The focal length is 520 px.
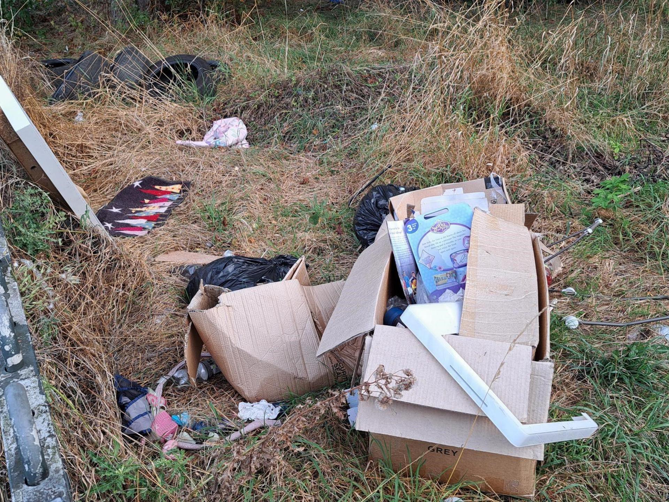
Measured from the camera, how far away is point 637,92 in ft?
14.4

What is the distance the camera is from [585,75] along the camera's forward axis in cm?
454

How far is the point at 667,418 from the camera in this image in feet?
7.11

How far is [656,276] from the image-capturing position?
2.94 m

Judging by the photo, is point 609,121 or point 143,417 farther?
point 609,121

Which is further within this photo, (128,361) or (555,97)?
(555,97)

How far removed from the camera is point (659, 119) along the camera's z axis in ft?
13.8

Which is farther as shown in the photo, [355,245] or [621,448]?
[355,245]

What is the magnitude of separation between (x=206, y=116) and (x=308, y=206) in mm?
1743

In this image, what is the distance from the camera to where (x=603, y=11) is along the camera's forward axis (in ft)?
15.4

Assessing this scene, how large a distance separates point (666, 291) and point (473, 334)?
5.41ft

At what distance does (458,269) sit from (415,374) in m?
0.63

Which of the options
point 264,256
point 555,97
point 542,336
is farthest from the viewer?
point 555,97

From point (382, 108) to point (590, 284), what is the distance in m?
2.27

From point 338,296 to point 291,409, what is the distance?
1.92 feet

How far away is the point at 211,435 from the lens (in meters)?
2.04

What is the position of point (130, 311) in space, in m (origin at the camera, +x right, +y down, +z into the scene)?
(-1.03, 0.31, 2.63)

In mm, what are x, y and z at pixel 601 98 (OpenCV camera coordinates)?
(2192, -1250, 4349)

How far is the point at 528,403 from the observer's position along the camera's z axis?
165 cm

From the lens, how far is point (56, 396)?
69.6 inches

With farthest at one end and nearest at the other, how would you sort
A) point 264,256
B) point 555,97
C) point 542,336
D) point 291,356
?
point 555,97 → point 264,256 → point 291,356 → point 542,336

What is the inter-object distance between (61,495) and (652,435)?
211 centimetres

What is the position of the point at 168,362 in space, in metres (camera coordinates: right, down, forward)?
(-0.77, 0.52, 2.42)
